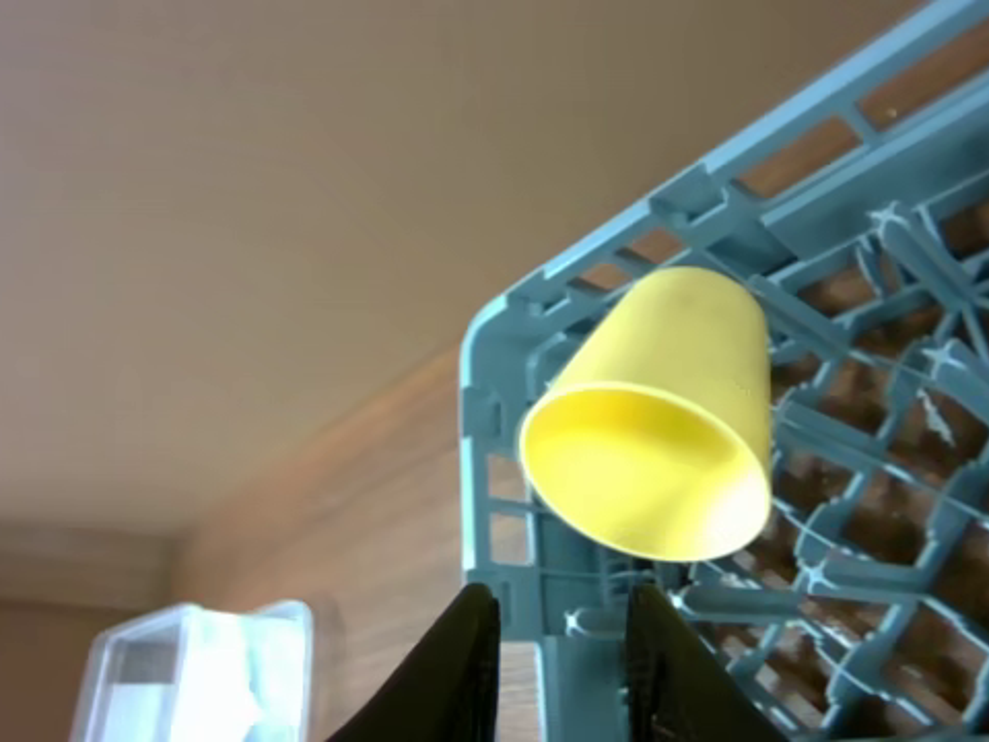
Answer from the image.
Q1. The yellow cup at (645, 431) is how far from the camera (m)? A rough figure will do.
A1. Roughly 0.22 m from the viewpoint.

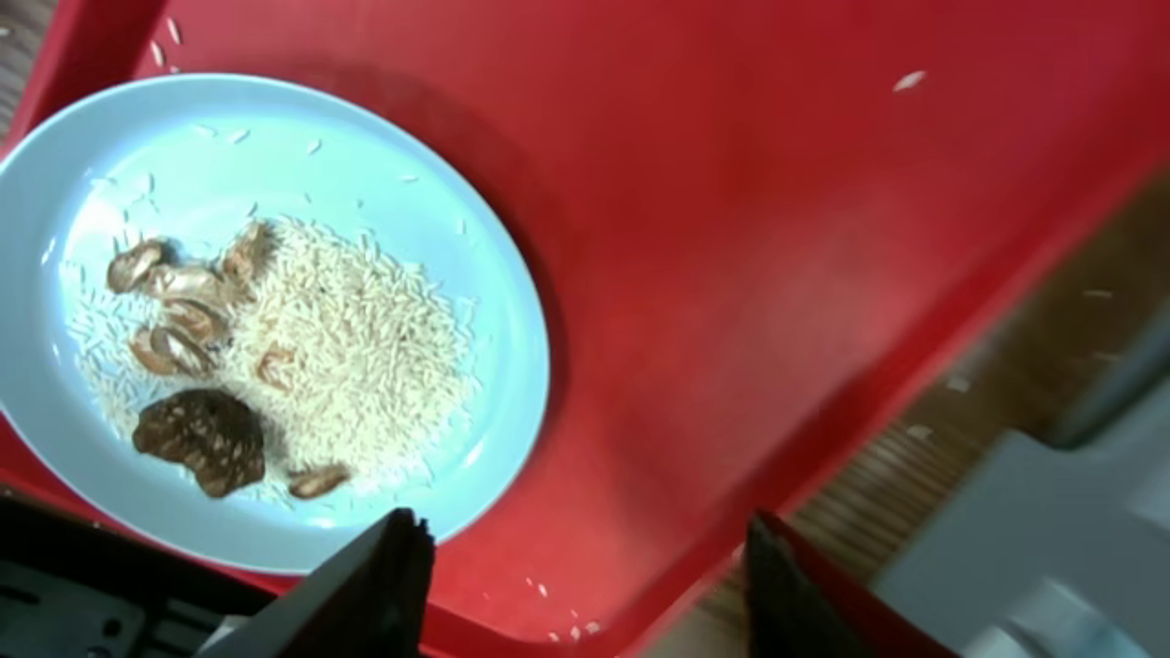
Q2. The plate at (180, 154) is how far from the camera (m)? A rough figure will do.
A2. Roughly 0.18 m from the viewpoint.

